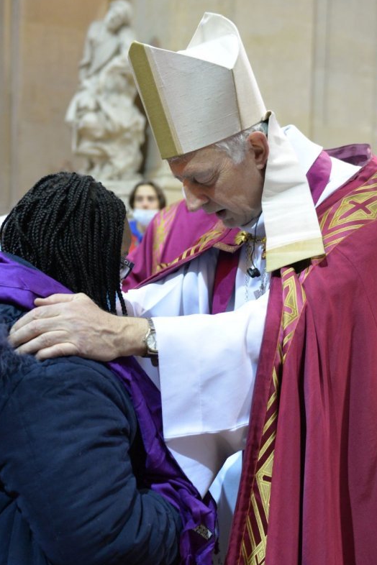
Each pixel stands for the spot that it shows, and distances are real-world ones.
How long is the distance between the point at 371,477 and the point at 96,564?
670 mm

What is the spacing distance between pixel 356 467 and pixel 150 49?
99cm

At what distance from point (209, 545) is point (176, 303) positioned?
765 mm

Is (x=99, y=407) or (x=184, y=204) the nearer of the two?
(x=99, y=407)

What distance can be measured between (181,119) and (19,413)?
847 millimetres

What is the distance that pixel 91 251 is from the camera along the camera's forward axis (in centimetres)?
145

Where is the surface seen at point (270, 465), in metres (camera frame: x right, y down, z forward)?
(0.16, 0.37, 1.65)

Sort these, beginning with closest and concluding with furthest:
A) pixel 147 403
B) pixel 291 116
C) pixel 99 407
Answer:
pixel 99 407 < pixel 147 403 < pixel 291 116

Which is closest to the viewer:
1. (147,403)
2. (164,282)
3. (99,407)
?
(99,407)

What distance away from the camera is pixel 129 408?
143 cm

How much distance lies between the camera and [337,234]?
5.96ft

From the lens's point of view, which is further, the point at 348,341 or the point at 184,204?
the point at 184,204

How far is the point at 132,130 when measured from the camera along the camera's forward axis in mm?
6303

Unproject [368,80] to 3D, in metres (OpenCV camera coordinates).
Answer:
(1.41, -1.58, 6.64)

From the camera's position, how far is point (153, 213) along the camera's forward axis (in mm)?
4940

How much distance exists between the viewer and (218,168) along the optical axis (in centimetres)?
189

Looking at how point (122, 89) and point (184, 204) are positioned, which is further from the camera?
point (122, 89)

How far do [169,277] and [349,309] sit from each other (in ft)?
2.02

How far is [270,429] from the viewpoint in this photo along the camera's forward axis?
166 cm

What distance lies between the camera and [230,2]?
5.92 m

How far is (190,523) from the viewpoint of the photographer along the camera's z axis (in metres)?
1.48

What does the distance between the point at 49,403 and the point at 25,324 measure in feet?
0.47

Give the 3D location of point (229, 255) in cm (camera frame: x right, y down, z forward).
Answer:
(11, -7, 218)
